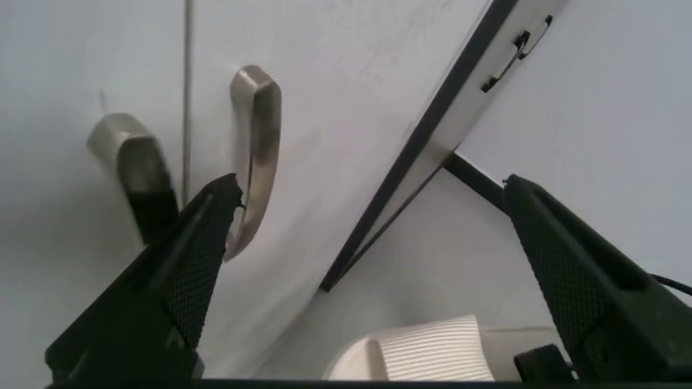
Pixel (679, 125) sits 0.83 metres from the camera.
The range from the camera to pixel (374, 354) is 0.27 metres.
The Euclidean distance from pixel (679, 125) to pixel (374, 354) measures 1.01 metres.
